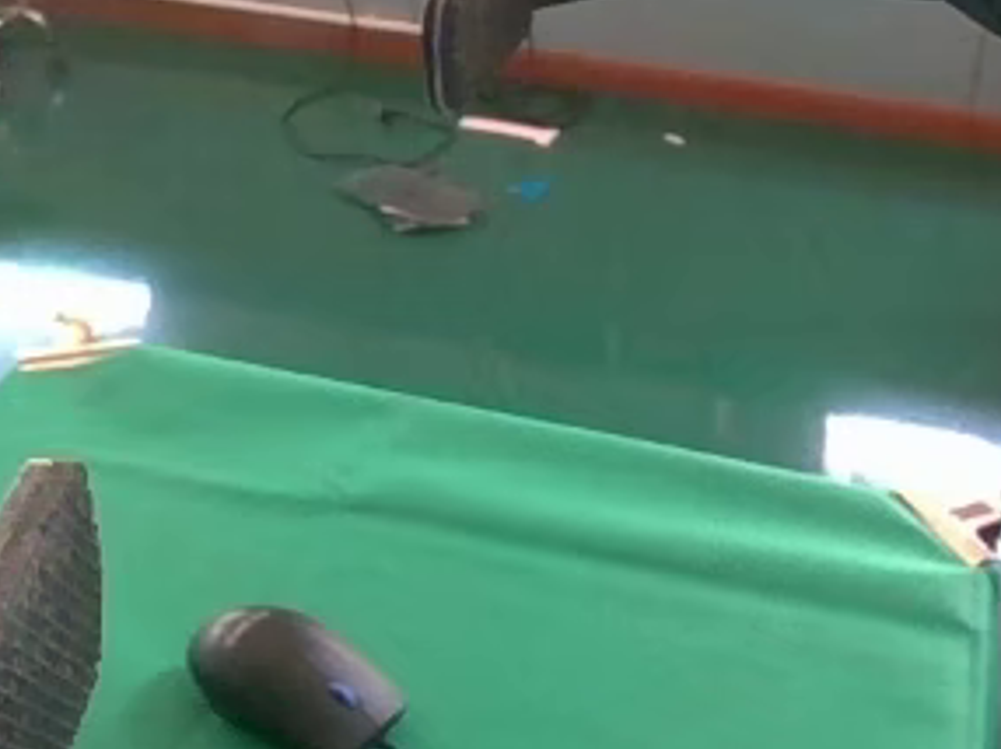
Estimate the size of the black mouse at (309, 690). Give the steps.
True size ≈ 9.6 cm
Endpoints: (196, 633), (387, 729)
Size in the image = √((387 − 196)² + (729 − 633)²) = 214 px
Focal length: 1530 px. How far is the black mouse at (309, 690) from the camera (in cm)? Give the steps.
Depth = focal length × true size / size in the image = 1530 × 9.6 / 214 = 68.6 cm
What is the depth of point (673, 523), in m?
0.805
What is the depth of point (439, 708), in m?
0.689
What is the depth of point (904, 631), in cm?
74.9
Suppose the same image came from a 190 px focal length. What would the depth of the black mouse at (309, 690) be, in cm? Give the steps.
Depth = focal length × true size / size in the image = 190 × 9.6 / 214 = 8.5 cm
